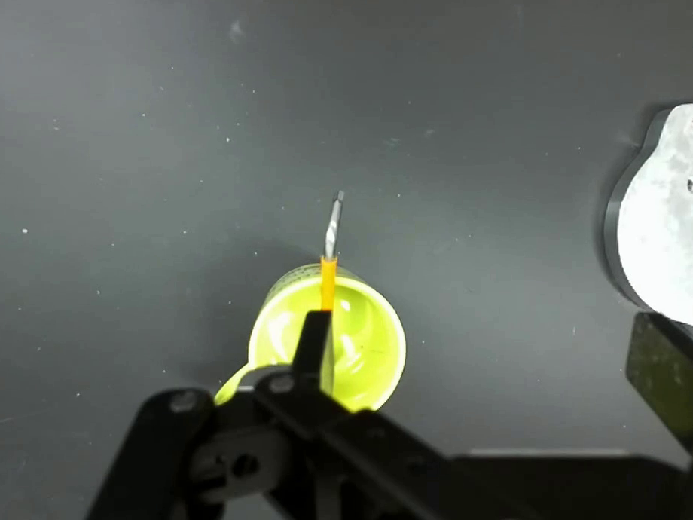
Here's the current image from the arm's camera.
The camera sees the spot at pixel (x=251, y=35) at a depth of 0.381 m.
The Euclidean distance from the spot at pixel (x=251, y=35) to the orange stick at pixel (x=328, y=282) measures 0.194 m.
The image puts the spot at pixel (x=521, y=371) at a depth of 0.422 m.
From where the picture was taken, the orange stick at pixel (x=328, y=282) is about 0.292 m away.
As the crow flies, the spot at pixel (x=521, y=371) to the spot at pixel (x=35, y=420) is 0.350 m.
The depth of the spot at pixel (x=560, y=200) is 0.413 m.
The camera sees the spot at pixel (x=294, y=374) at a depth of 0.122 m.
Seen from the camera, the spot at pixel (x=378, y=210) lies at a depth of 0.400 m.
